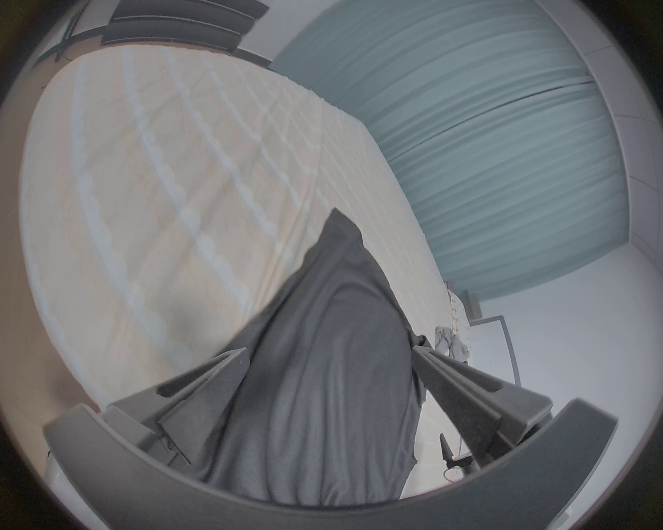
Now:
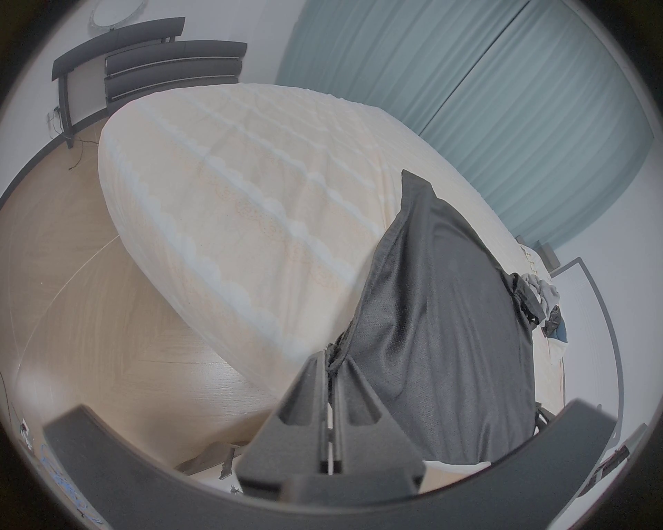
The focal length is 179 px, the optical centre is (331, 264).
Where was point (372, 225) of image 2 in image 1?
[239, 295]
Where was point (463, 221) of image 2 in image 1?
[384, 278]
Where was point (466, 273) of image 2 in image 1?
[359, 344]
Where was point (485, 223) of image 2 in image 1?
[416, 271]
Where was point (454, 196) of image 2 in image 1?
[390, 241]
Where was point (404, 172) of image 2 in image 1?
[333, 212]
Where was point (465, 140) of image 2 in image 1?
[431, 182]
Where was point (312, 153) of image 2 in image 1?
[209, 174]
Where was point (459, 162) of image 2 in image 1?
[417, 200]
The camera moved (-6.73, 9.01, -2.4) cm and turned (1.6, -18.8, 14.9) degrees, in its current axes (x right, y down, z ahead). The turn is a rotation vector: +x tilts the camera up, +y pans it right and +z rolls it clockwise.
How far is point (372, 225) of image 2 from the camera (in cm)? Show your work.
In image 1: (239, 295)
Lens distortion: too large to triangulate
Depth ~ 19.3 cm
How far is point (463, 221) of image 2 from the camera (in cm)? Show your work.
In image 1: (384, 278)
Lens distortion: too large to triangulate
Depth ~ 33.2 cm
